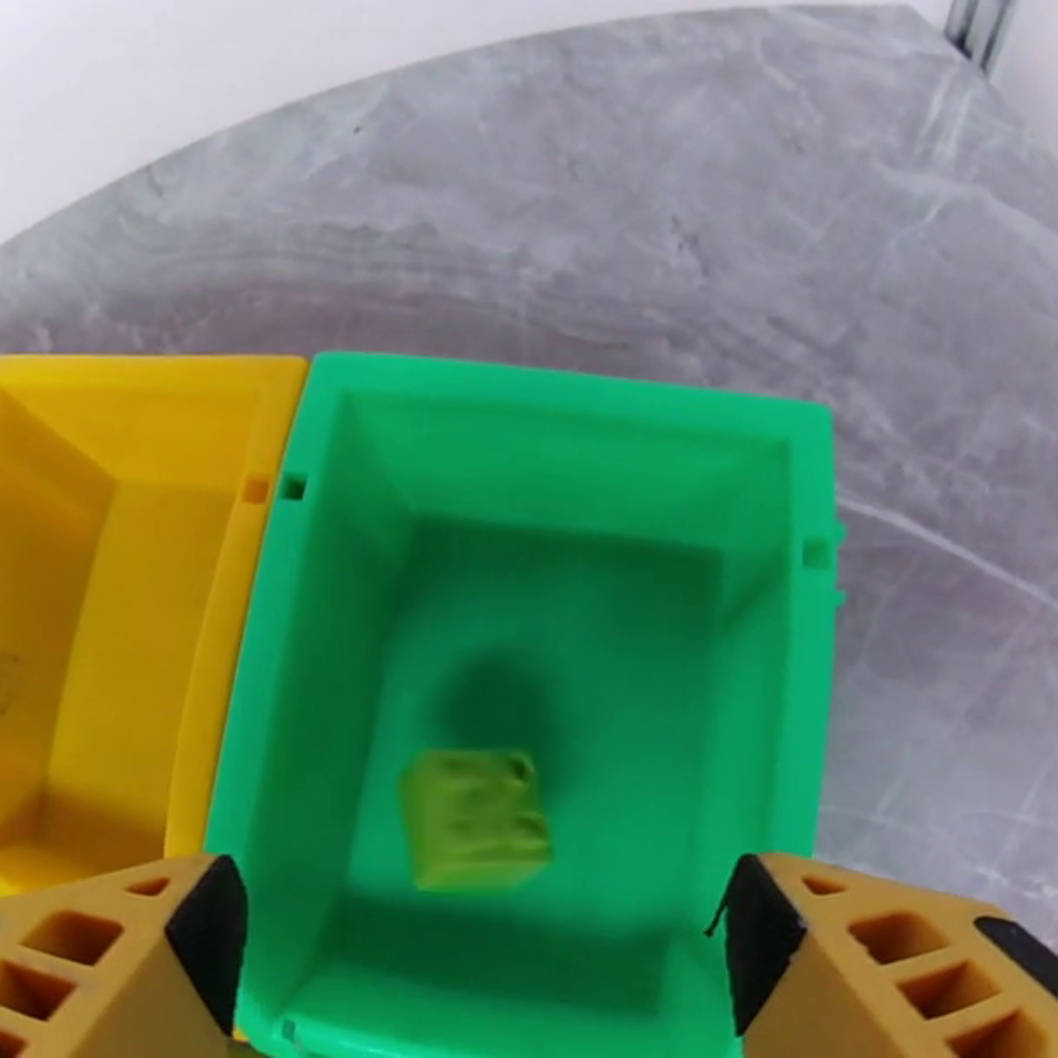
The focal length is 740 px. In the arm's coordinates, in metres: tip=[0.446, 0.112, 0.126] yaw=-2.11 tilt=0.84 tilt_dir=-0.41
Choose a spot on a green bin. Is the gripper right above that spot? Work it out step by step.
Green bin: at (578, 571)
Spot straight below the gripper: (536, 851)
Error right in the picture ≈ 0.012 m
Error up in the picture ≈ 0.079 m
Picture right, in the arm's axes = (cos(yaw), sin(yaw)) = (cos(-2.11), sin(-2.11)) = (-0.513, -0.858)
Picture up, in the arm's axes = (-sin(yaw), cos(yaw)) = (0.858, -0.513)
Move = error right × picture right + error up × picture up = 0.012 × (-0.513, -0.858) + 0.079 × (0.858, -0.513) = (0.062, -0.051) m
Target = tip + move = (0.446, 0.112) + (0.062, -0.051) = (0.508, 0.061) m
Length of the move = √(0.062² + (-0.051)²) = 0.080 m
Lined up (within 0.02 m)? 0.080 ≥ 0.02, so no
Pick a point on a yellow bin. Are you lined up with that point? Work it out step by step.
Yellow bin: at (65, 651)
Spot straight below the gripper: (536, 851)
Error right in the picture ≈ -0.167 m
Error up in the picture ≈ 0.056 m
Picture right, in the arm's axes = (cos(yaw), sin(yaw)) = (cos(-2.11), sin(-2.11)) = (-0.513, -0.858)
Picture up, in the arm's axes = (-sin(yaw), cos(yaw)) = (0.858, -0.513)
Move = error right × picture right + error up × picture up = -0.167 × (-0.513, -0.858) + 0.056 × (0.858, -0.513) = (0.134, 0.115) m
Target = tip + move = (0.446, 0.112) + (0.134, 0.115) = (0.580, 0.227) m
Length of the move = √(0.134² + 0.115²) = 0.177 m
Lined up (within 0.02 m)? 0.177 ≥ 0.02, so no
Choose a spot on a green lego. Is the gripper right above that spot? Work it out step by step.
Green lego: at (470, 810)
Spot straight below the gripper: (536, 851)
Error right in the picture ≈ -0.015 m
Error up in the picture ≈ 0.011 m
Picture right, in the arm's axes = (cos(yaw), sin(yaw)) = (cos(-2.11), sin(-2.11)) = (-0.513, -0.858)
Picture up, in the arm's axes = (-sin(yaw), cos(yaw)) = (0.858, -0.513)
Move = error right × picture right + error up × picture up = -0.015 × (-0.513, -0.858) + 0.011 × (0.858, -0.513) = (0.017, 0.007) m
Target = tip + move = (0.446, 0.112) + (0.017, 0.007) = (0.463, 0.119) m
Length of the move = √(0.017² + 0.007²) = 0.018 m
Lined up (within 0.02 m)? 0.018 < 0.02, so yes
